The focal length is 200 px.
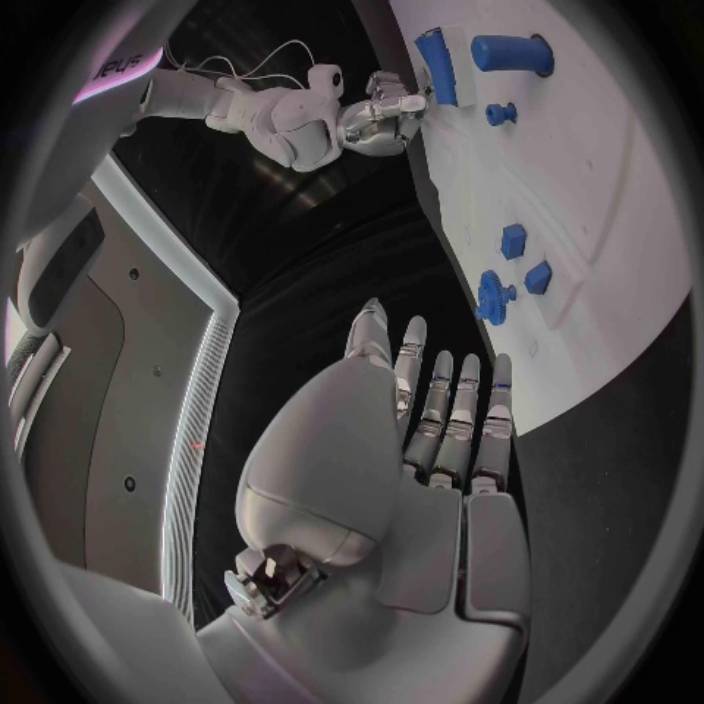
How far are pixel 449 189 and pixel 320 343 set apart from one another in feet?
2.510

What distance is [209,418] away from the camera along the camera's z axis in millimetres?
1223

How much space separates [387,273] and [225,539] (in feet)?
4.971

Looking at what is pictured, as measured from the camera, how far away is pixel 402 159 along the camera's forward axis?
0.762 metres

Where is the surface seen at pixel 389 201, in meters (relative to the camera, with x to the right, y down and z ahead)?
(0.197, -0.645, 0.936)

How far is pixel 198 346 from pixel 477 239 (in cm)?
170.1

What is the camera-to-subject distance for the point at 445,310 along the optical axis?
0.687m

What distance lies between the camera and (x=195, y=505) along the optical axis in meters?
1.011

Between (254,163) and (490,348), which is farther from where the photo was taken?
(254,163)

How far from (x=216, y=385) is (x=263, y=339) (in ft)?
1.845

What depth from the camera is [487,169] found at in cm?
13.6

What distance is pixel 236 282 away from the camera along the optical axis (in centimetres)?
148.0

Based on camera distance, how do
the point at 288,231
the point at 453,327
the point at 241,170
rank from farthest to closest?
the point at 288,231, the point at 241,170, the point at 453,327

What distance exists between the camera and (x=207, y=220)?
3.373 feet

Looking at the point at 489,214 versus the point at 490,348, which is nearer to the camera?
the point at 489,214

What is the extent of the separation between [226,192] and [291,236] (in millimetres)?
472

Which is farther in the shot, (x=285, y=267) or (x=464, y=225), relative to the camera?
(x=285, y=267)

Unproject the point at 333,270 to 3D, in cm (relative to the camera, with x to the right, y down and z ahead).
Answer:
(-10.4, -36.1, 105.6)

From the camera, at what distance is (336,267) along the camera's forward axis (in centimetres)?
105.1

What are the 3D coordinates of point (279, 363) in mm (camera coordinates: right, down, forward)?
(-400, 47, 1042)

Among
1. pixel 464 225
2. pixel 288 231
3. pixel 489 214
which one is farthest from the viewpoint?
pixel 288 231

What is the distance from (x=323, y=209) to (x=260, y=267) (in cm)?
65.2

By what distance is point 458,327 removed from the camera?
646 mm
